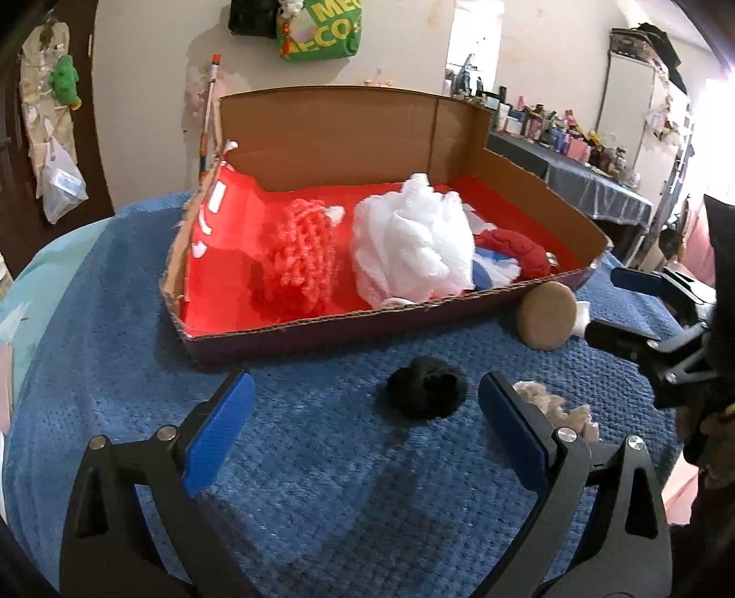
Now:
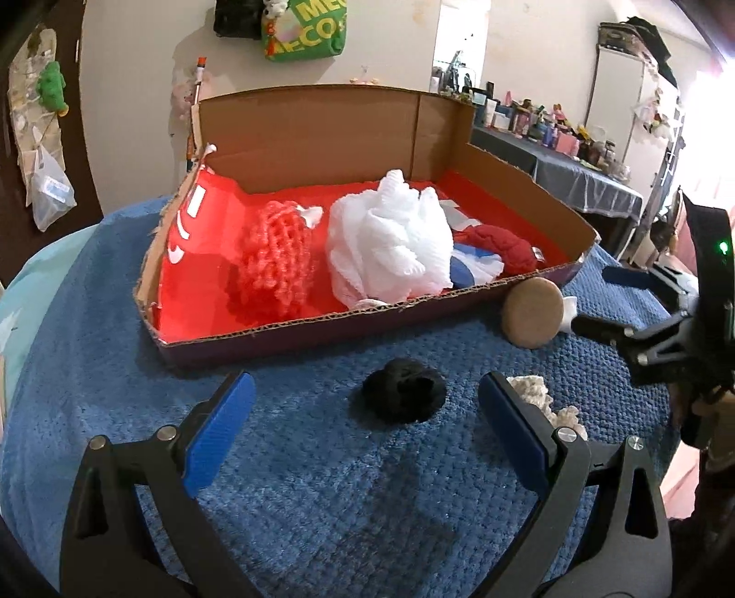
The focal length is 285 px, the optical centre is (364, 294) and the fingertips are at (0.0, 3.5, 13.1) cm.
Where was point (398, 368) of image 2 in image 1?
[424, 365]
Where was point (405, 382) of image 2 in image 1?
[431, 378]
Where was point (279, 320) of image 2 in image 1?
[307, 316]
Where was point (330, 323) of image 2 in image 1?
[359, 320]
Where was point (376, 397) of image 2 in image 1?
[401, 394]
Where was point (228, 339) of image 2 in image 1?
[256, 333]
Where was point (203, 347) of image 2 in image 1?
[230, 341]
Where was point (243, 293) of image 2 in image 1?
[268, 289]
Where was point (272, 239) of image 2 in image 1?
[300, 236]
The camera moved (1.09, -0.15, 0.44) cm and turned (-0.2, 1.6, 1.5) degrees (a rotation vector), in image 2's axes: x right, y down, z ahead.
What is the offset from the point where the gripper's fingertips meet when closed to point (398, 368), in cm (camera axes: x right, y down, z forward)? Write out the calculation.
Same point in image 1: (424, 365)
Lens distortion: small
Without the rotation = (424, 365) rotated by (0.2, -1.6, -1.5) degrees = (417, 362)
Disparity in x = 417 - 398 = 19 px
Pixels from centre = 417 - 364 = 53 px
Depth = (focal length × move right - pixels from centre × move ahead) / disparity = (285 × 1.09 - 53 × 0.44) / 19 = (310.65 - 23.32) / 19 = 287.33 / 19 = 15.1 cm
Right of the camera ≈ 1.9 cm
Down from the camera ≈ 4.1 cm
From the fingertips = (right, down, depth) - fingertips = (1.9, 4.1, 15.1) - (0.0, 3.5, 13.1) = (1.9, 0.6, 2.0) cm
Would the fingertips close on that exact spot? no
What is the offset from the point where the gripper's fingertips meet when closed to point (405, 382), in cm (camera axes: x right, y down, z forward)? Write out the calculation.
Same point in image 1: (431, 378)
Lens distortion: too large to triangulate
Depth ≈ 13.6 cm
Right of the camera ≈ 2.1 cm
Down from the camera ≈ 4.4 cm
From the fingertips = (right, down, depth) - fingertips = (2.1, 4.4, 13.6) - (0.0, 3.5, 13.1) = (2.1, 0.9, 0.5) cm
Would the fingertips close on that exact spot? maybe
